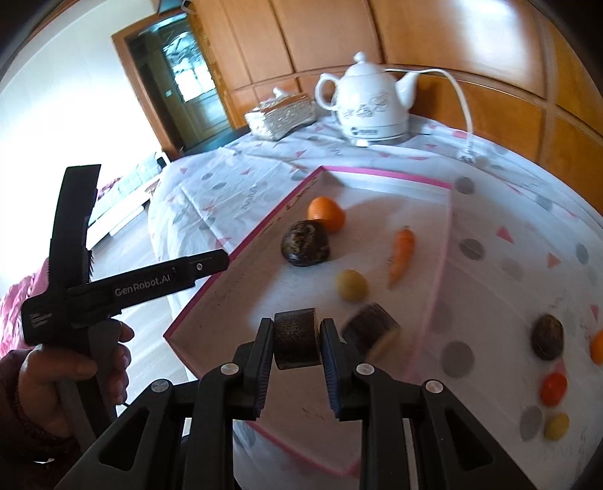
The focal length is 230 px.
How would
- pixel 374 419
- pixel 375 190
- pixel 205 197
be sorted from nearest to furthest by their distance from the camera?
pixel 374 419
pixel 375 190
pixel 205 197

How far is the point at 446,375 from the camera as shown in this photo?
0.416ft

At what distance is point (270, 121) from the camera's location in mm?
513

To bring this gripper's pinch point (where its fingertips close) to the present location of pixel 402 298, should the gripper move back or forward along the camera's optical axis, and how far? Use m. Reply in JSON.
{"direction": "forward", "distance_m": 0.047}

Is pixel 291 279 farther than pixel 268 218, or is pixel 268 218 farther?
pixel 268 218

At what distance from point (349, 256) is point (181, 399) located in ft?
0.62

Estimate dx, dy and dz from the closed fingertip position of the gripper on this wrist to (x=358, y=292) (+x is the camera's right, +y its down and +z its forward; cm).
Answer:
(4.7, -1.3, 4.5)

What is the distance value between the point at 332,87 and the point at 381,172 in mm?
469

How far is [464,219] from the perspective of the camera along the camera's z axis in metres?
0.21

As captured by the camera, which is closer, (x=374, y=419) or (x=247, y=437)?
(x=374, y=419)

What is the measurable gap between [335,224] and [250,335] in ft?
0.44

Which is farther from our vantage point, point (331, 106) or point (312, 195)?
point (331, 106)

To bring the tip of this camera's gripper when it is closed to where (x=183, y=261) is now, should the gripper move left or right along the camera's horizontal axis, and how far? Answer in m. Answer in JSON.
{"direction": "left", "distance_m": 0.066}

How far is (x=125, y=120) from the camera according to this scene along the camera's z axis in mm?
1671

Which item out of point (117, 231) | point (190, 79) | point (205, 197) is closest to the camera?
point (205, 197)

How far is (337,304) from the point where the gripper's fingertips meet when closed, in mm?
69

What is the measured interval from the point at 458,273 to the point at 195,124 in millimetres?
4271

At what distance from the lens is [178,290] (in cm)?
12.1

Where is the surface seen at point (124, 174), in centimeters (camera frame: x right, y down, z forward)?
(-163.3, -84.0, 163.8)

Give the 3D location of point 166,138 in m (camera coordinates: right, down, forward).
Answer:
(-1.380, -1.314, 1.923)

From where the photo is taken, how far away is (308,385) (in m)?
0.15

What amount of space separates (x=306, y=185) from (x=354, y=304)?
175mm

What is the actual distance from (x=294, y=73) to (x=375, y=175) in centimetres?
64.3

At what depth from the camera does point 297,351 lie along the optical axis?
10.2 centimetres

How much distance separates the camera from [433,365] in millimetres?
135

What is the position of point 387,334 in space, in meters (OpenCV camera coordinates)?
(0.055, 0.044, 0.128)

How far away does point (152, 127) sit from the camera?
1787 mm
